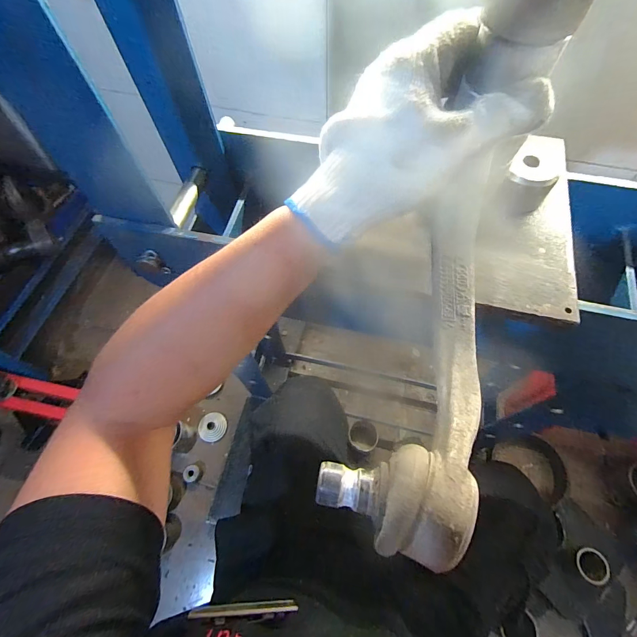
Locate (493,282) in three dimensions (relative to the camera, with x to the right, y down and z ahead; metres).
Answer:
(0.130, -0.027, 0.250)

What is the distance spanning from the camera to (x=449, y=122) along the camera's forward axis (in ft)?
0.578

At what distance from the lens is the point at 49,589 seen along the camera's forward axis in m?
0.171

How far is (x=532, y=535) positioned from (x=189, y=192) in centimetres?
94.9

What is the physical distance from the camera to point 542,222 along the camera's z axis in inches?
10.90

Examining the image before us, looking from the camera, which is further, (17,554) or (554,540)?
(554,540)

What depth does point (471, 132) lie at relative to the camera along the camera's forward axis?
18.0 centimetres

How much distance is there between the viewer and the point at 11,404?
81.5cm

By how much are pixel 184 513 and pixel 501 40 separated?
3.339 feet

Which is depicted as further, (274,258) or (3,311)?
(3,311)

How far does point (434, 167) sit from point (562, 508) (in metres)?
0.930

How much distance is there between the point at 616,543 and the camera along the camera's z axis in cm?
73.7

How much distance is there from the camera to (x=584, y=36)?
1.982 feet

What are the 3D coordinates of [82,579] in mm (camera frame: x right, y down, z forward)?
(-124, 137, 178)

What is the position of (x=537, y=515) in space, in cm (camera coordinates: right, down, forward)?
(49.5, 44.6, 76.6)

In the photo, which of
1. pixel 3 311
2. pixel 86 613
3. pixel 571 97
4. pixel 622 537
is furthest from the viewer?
pixel 3 311

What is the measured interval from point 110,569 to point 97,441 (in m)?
0.073

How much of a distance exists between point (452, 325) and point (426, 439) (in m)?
0.826

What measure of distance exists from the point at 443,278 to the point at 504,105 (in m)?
0.099

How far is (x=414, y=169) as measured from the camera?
18.4 centimetres

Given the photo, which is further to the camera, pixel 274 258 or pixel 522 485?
pixel 522 485

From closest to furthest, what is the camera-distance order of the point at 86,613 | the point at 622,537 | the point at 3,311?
the point at 86,613 → the point at 622,537 → the point at 3,311

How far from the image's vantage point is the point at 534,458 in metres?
0.842
